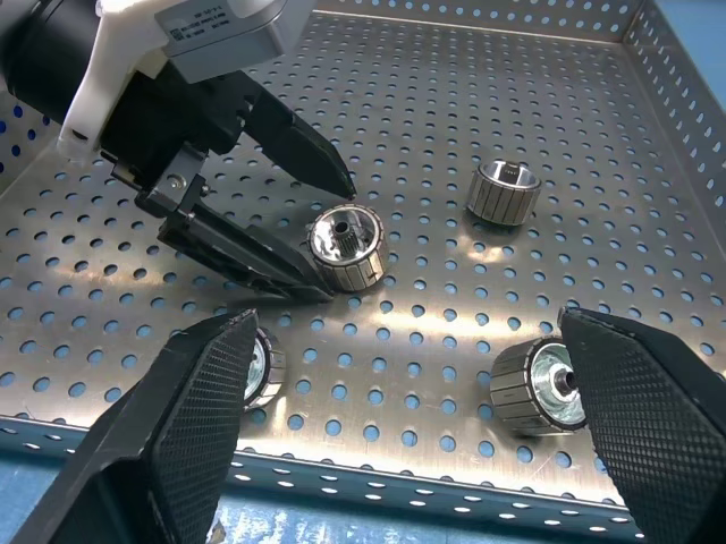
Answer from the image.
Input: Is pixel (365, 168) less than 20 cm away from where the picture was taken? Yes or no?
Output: No
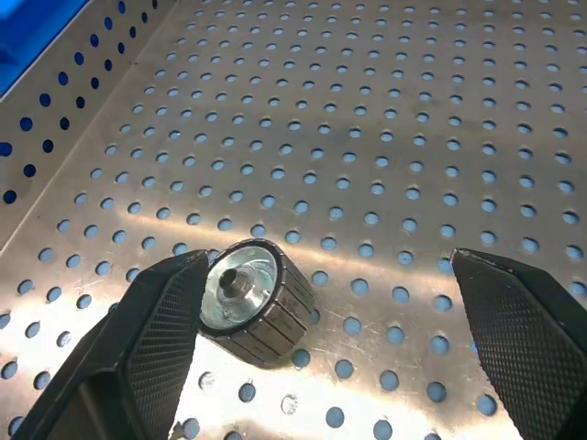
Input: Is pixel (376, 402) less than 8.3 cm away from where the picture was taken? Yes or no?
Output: No
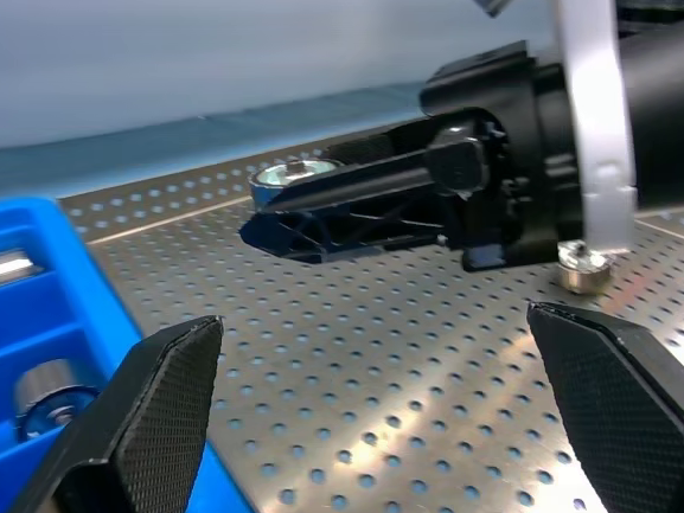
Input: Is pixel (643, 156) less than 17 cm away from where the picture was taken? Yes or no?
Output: Yes
